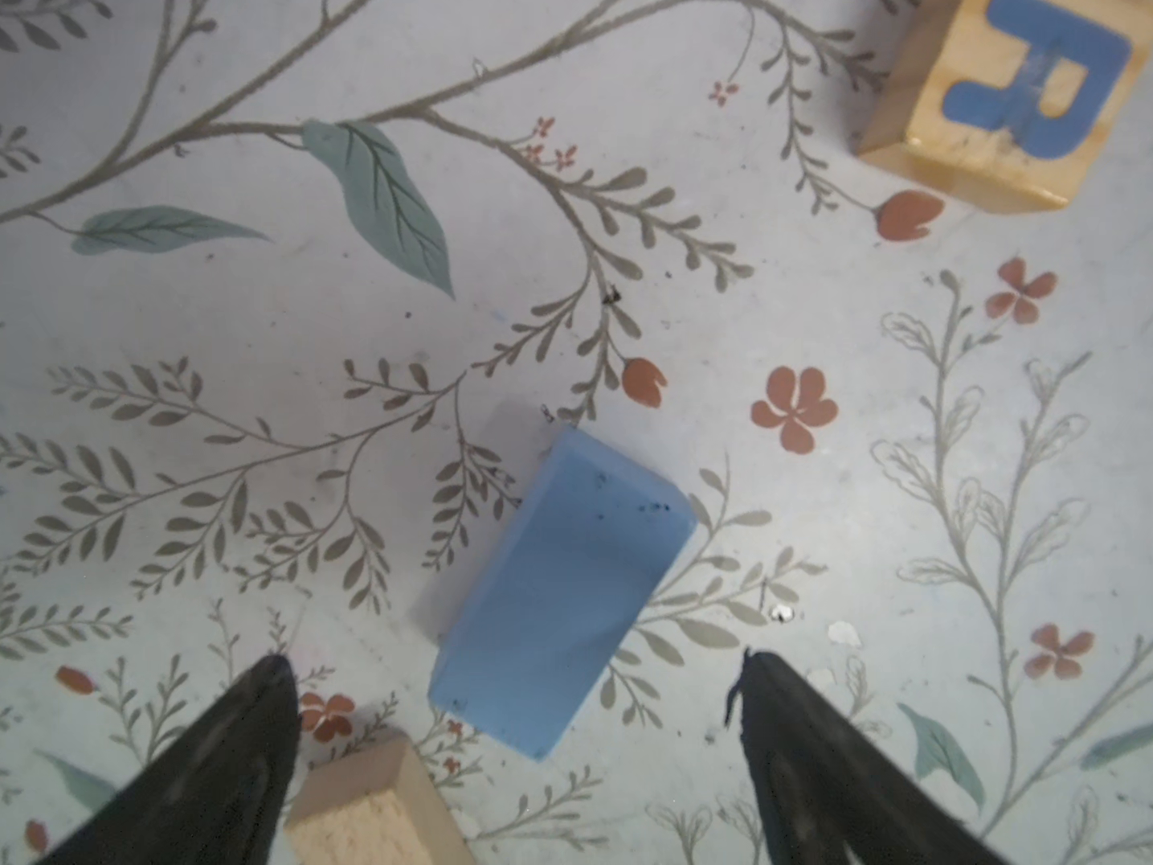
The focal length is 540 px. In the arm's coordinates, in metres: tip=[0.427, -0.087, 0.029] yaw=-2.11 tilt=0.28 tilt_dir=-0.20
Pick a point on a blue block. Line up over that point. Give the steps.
Blue block: pixel (601, 528)
Where the gripper would land: (528, 633)
Offset right in the image ≈ 0.014 m
Offset up in the image ≈ 0.022 m
Image right, in the arm's axes = (cos(yaw), sin(yaw)) = (cos(-2.11), sin(-2.11)) = (-0.513, -0.858)
Image up, in the arm's axes = (-sin(yaw), cos(yaw)) = (0.858, -0.513)
Move = offset right × image right + offset up × image up = 0.014 × (-0.513, -0.858) + 0.022 × (0.858, -0.513) = (0.012, -0.023) m
New position = tip + move = (0.427, -0.087) + (0.012, -0.023) = (0.439, -0.110) m
Distance to move = √(0.012² + (-0.023)²) = 0.026 m
Lined up before the move (within 0.02 m)? 0.026 ≥ 0.02, so no
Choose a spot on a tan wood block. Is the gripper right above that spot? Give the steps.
Tan wood block: pixel (371, 813)
Where the gripper would land: (528, 633)
Offset right in the image ≈ -0.036 m
Offset up in the image ≈ -0.044 m
Image right, in the arm's axes = (cos(yaw), sin(yaw)) = (cos(-2.11), sin(-2.11)) = (-0.513, -0.858)
Image up, in the arm's axes = (-sin(yaw), cos(yaw)) = (0.858, -0.513)
Move = offset right × image right + offset up × image up = -0.036 × (-0.513, -0.858) + (-0.044) × (0.858, -0.513) = (-0.019, 0.053) m
New position = tip + move = (0.427, -0.087) + (-0.019, 0.053) = (0.408, -0.034) m
Distance to move = √((-0.019)² + 0.053²) = 0.056 m
Lined up (within 0.02 m)? 0.056 ≥ 0.02, so no
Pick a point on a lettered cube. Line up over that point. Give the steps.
Lettered cube: pixel (1024, 49)
Where the gripper would land: (528, 633)
Offset right in the image ≈ 0.078 m
Offset up in the image ≈ 0.098 m
Image right, in the arm's axes = (cos(yaw), sin(yaw)) = (cos(-2.11), sin(-2.11)) = (-0.513, -0.858)
Image up, in the arm's axes = (-sin(yaw), cos(yaw)) = (0.858, -0.513)
Move = offset right × image right + offset up × image up = 0.078 × (-0.513, -0.858) + 0.098 × (0.858, -0.513) = (0.044, -0.117) m
New position = tip + move = (0.427, -0.087) + (0.044, -0.117) = (0.471, -0.204) m
Distance to move = √(0.044² + (-0.117)²) = 0.125 m
Lined up before the move (within 0.02 m)? 0.125 ≥ 0.02, so no
